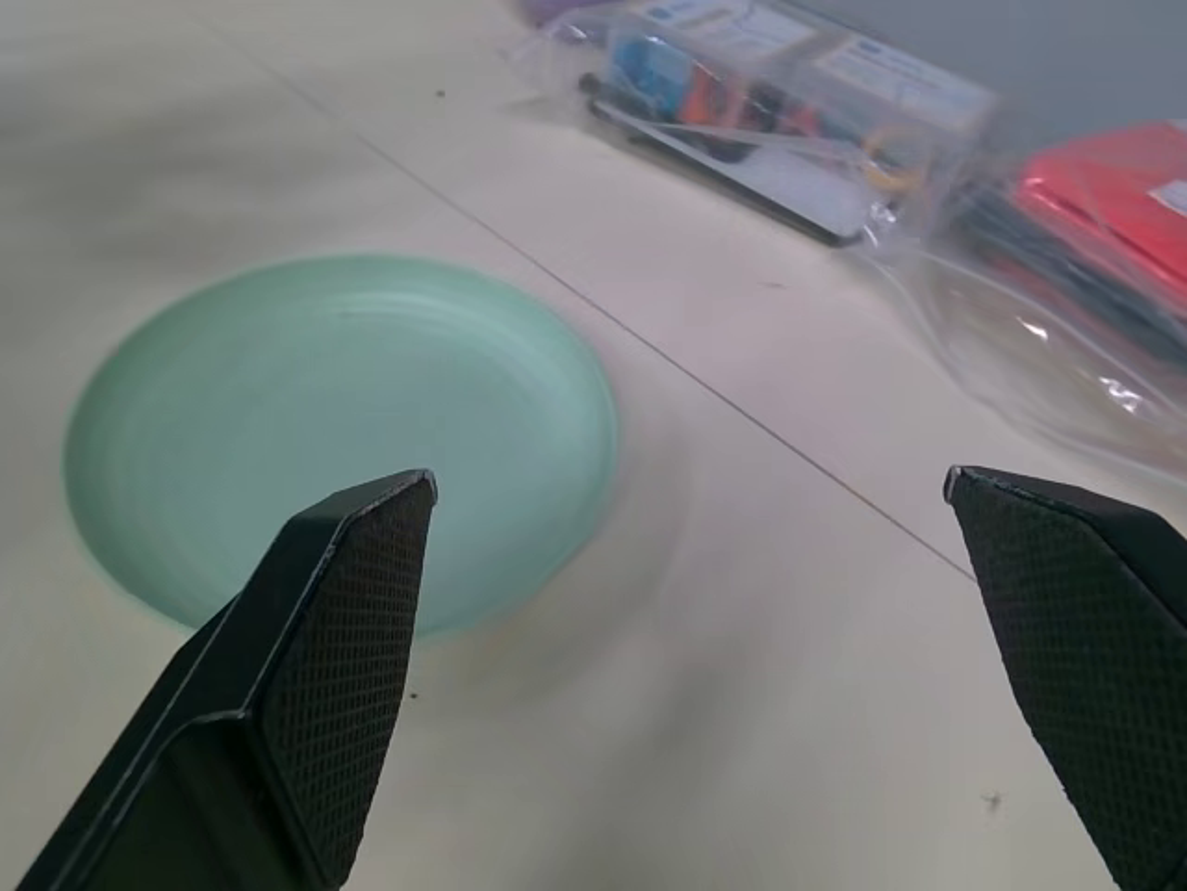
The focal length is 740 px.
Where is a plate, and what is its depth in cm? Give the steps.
Location: (336, 435)
Opposite edges: (66, 432), (617, 454)
Size in pixels = √((617 - 66)² + (454 - 432)²) = 551 px
True size ≈ 20.1 cm
Distance = focal length · true size / size in pixels = 740 · 20.1 / 551 = 27.0 cm
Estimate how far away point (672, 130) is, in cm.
47.8
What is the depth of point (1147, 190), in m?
0.43
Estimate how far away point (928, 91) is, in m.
0.50
